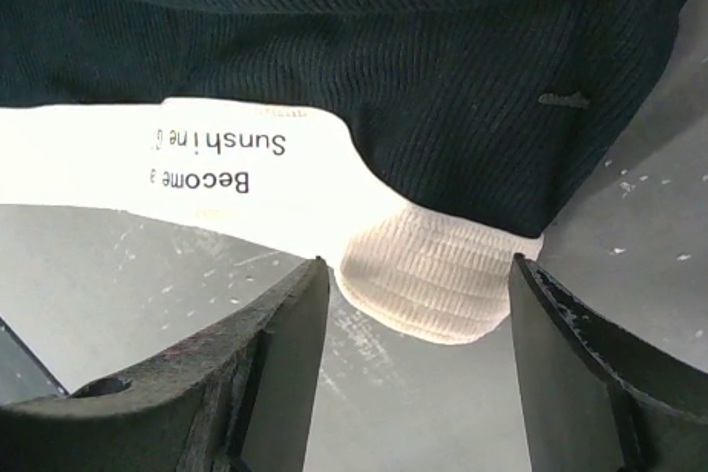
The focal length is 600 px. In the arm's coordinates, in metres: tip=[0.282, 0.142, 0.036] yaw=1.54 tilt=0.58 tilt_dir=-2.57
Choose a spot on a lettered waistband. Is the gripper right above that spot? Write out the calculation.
Lettered waistband: at (419, 262)
Spot straight below the gripper: (424, 264)
Gap right in the image ~ -0.001 m
Gap up in the image ~ 0.000 m
Image right, in the arm's axes = (cos(yaw), sin(yaw)) = (cos(1.54), sin(1.54)) = (0.031, 1.000)
Image up, in the arm's axes = (-sin(yaw), cos(yaw)) = (-1.000, 0.031)
Move = gap right * image right + gap up * image up = -0.001 * (0.031, 1.000) + 0.000 * (-1.000, 0.031) = (0.000, -0.001) m
Target = tip + move = (0.282, 0.142) + (0.000, -0.001) = (0.282, 0.141) m
Distance to move = sqrt(0.000**2 + (-0.001)**2) = 0.001 m
Lined up (within 0.02 m)? 0.001 < 0.02, so yes
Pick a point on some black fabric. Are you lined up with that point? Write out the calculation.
Black fabric: at (373, 2)
Spot straight below the gripper: (424, 264)
Gap right in the image ~ -0.012 m
Gap up in the image ~ 0.063 m
Image right, in the arm's axes = (cos(yaw), sin(yaw)) = (cos(1.54), sin(1.54)) = (0.031, 1.000)
Image up, in the arm's axes = (-sin(yaw), cos(yaw)) = (-1.000, 0.031)
Move = gap right * image right + gap up * image up = -0.012 * (0.031, 1.000) + 0.063 * (-1.000, 0.031) = (-0.063, -0.010) m
Target = tip + move = (0.282, 0.142) + (-0.063, -0.010) = (0.219, 0.132) m
Distance to move = sqrt((-0.063)**2 + (-0.010)**2) = 0.064 m
Lined up (within 0.02 m)? 0.064 >= 0.02, so no
